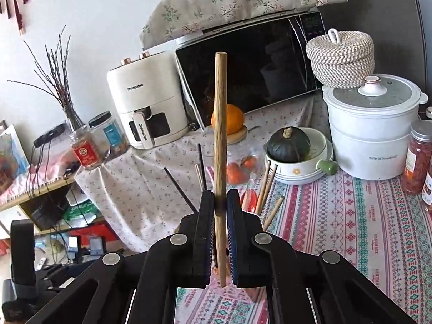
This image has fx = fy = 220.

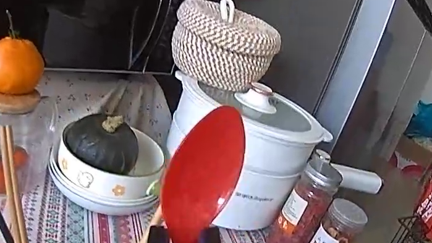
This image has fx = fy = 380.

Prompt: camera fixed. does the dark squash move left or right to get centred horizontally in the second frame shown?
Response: right

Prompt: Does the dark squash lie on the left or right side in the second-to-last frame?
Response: right

